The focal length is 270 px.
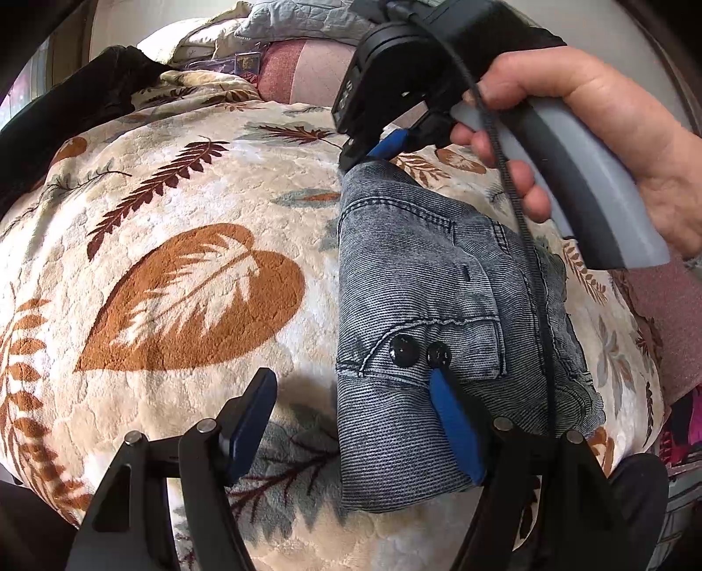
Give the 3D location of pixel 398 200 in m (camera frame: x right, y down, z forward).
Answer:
(0.031, -0.066, 0.164)

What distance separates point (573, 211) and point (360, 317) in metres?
0.103

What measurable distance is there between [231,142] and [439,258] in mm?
293

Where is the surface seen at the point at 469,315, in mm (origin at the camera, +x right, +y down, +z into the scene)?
(61, 6, 127)

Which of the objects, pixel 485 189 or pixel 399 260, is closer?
pixel 399 260

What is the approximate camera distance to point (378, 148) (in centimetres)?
19.4

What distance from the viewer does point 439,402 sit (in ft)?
0.315

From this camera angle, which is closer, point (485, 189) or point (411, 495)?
point (411, 495)

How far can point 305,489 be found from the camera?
10.1cm

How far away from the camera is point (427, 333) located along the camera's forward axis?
116 mm

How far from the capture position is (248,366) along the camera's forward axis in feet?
0.418

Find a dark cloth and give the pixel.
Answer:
(66, 114)

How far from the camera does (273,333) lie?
0.469 ft

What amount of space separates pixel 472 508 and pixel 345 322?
0.132 m

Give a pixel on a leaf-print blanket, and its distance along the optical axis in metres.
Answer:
(184,281), 0.145 metres

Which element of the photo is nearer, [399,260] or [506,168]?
[506,168]

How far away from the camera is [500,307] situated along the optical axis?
0.444 ft

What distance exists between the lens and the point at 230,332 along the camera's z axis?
5.29 inches
